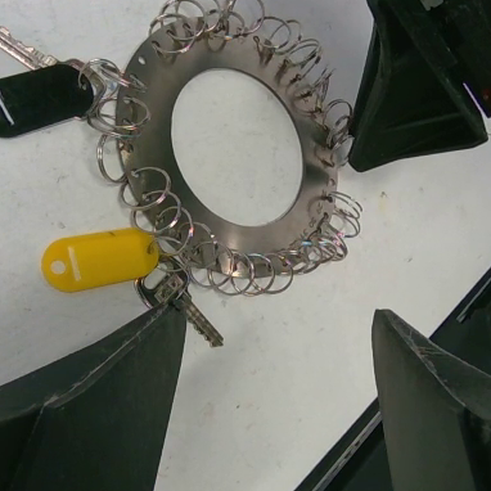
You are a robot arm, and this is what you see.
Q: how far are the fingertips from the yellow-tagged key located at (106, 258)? 3.7 in
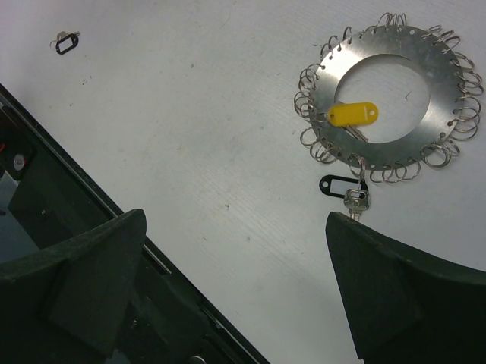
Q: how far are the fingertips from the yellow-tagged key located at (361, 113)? 8.4 in
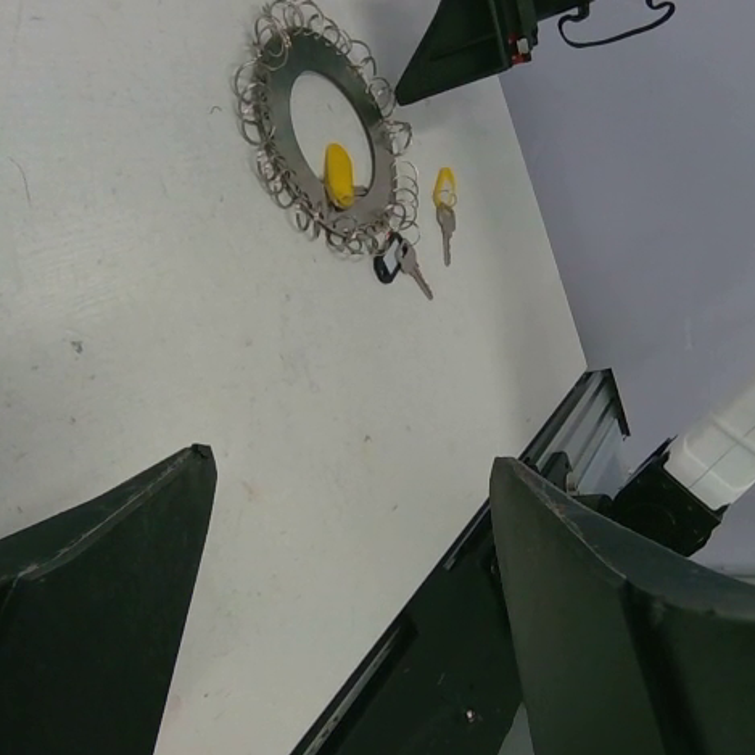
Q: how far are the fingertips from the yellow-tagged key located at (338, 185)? 11.8 in
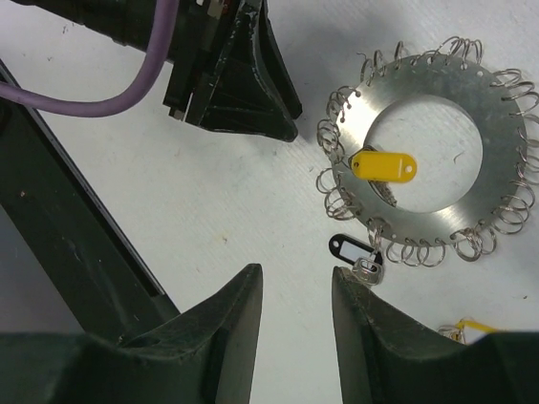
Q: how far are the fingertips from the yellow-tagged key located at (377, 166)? 6.6 in
